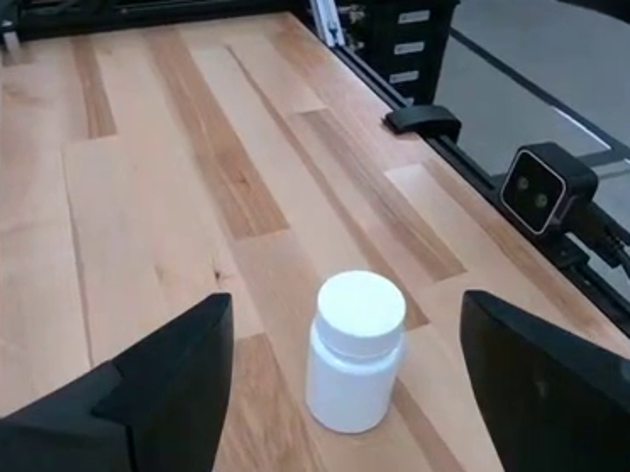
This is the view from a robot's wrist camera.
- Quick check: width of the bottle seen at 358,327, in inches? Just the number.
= 1.5
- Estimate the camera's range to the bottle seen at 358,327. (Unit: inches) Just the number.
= 8.3
